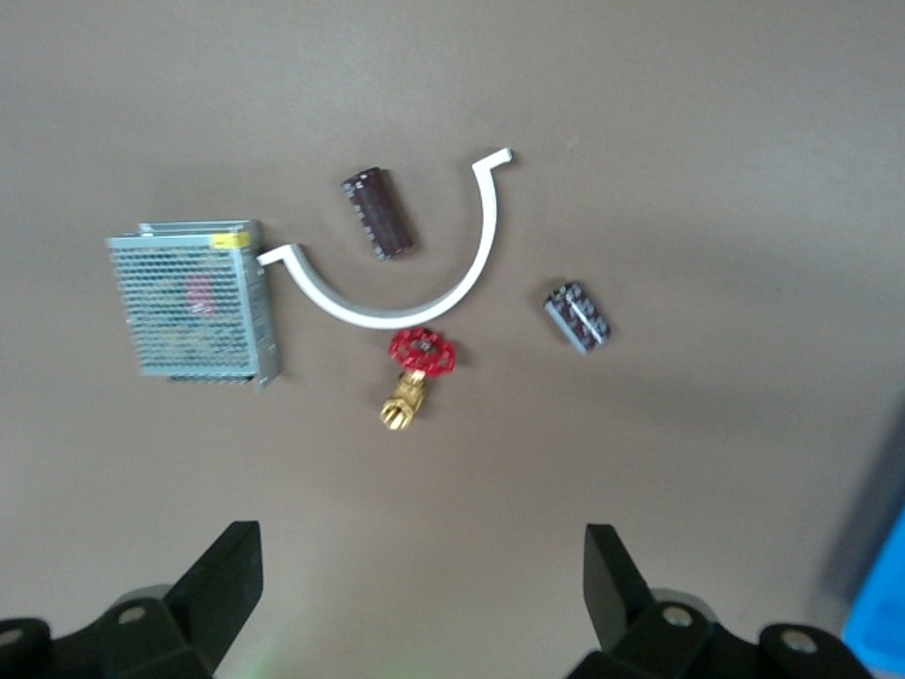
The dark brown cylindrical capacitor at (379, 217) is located 27.6 centimeters from the end effector's fingertips.
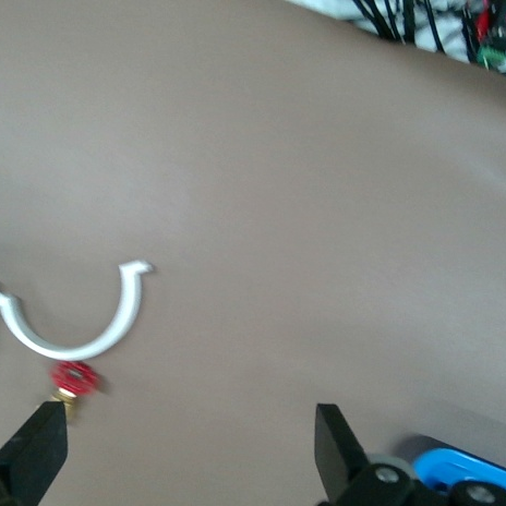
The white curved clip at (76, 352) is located 37.3 centimeters from the end effector's fingertips.
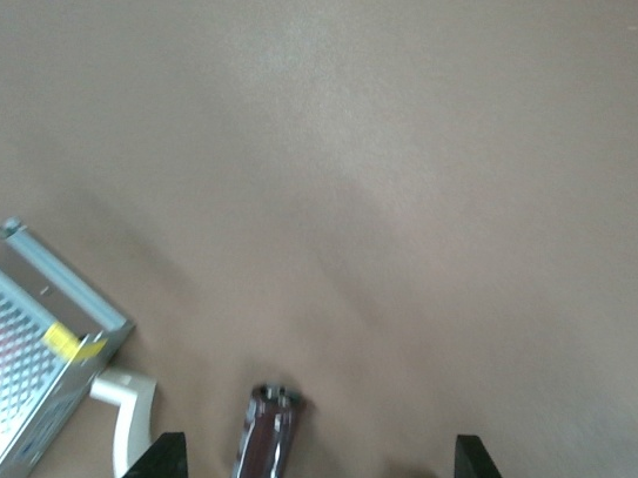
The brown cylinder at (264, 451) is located 7.4 centimeters from the end effector's fingertips.
